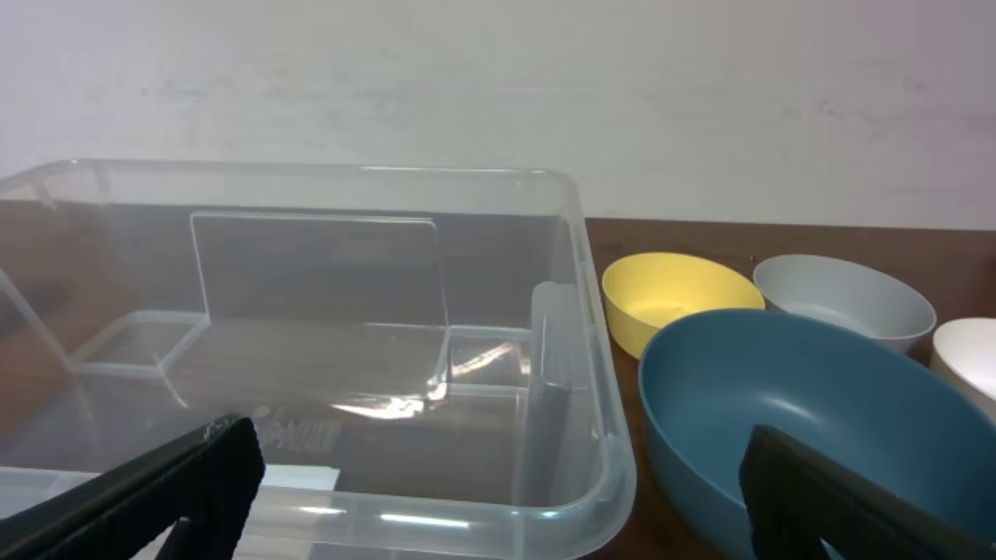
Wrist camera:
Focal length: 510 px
For the slowest grab of the small yellow plastic bowl near (662, 287), should the gripper parked at the left or right edge of the picture be used?

Left.

Which thirds line would the grey bowl near (825, 288) have to cross the centre of the frame to reach: left or right?

Left.

